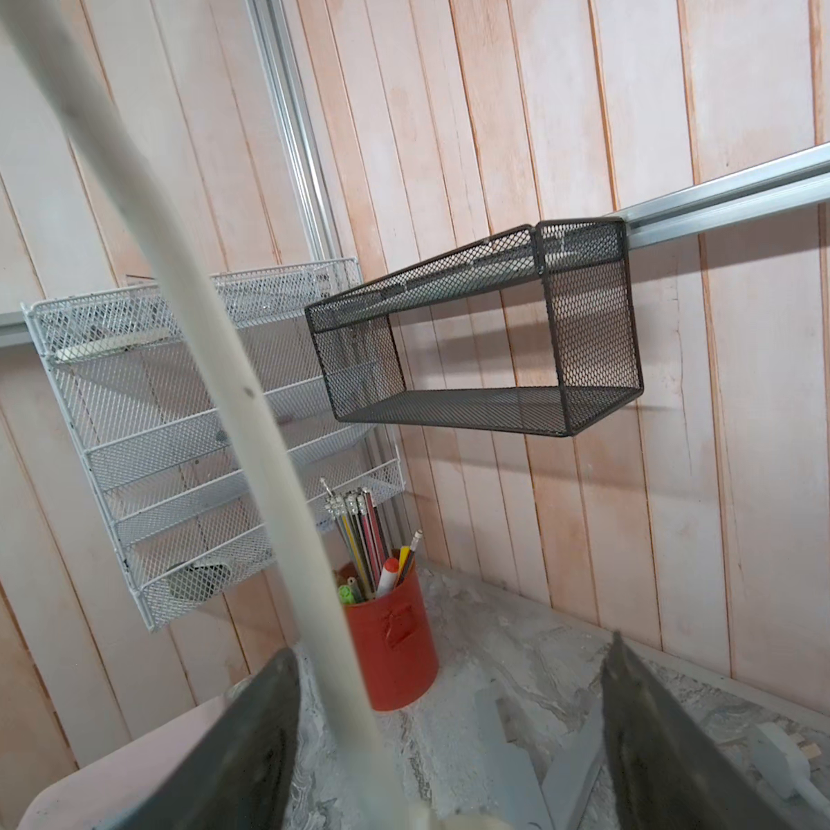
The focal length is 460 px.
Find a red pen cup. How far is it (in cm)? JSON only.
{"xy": [386, 624], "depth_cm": 45.0}
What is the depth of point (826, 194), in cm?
27.3
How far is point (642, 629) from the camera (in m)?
0.491
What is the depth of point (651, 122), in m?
0.367
